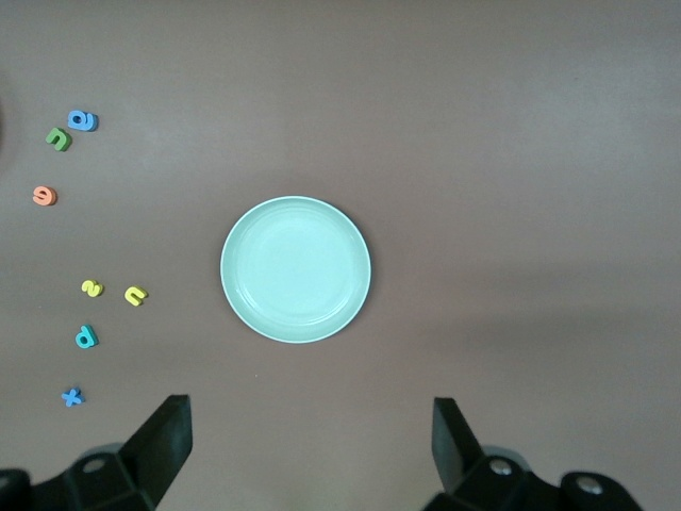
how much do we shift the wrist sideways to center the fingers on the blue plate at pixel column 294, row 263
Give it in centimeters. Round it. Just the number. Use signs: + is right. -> -5
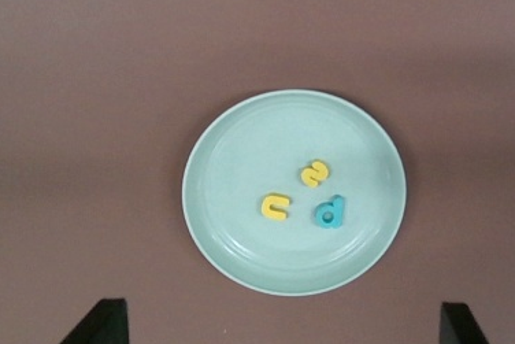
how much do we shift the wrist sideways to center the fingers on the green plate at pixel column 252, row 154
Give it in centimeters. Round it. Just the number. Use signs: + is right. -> -5
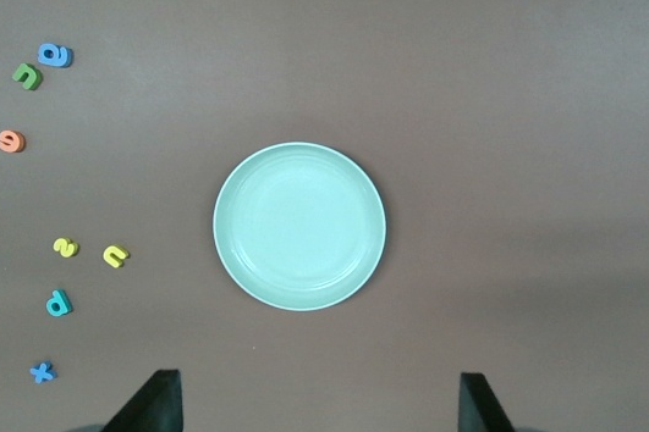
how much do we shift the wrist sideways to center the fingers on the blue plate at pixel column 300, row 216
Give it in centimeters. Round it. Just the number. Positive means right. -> -5
